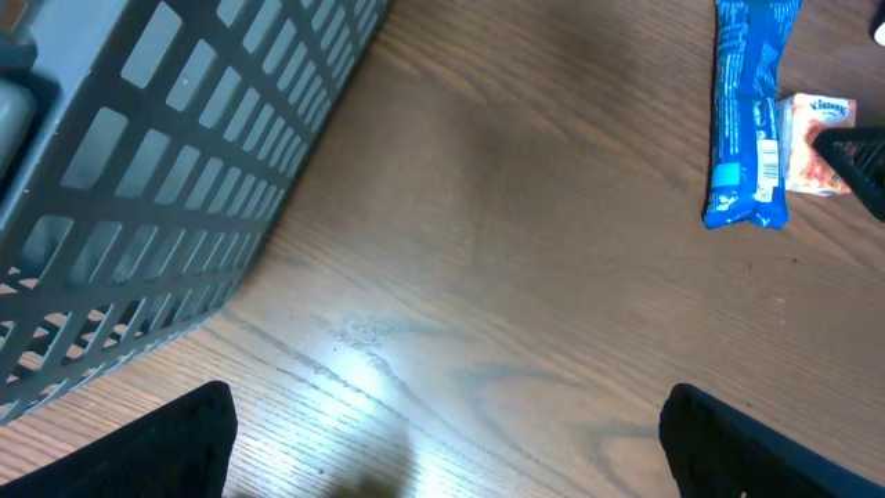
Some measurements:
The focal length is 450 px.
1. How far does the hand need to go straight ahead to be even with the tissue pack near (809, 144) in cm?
approx. 28.0 centimetres
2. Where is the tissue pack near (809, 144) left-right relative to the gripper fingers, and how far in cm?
right 28.6 centimetres
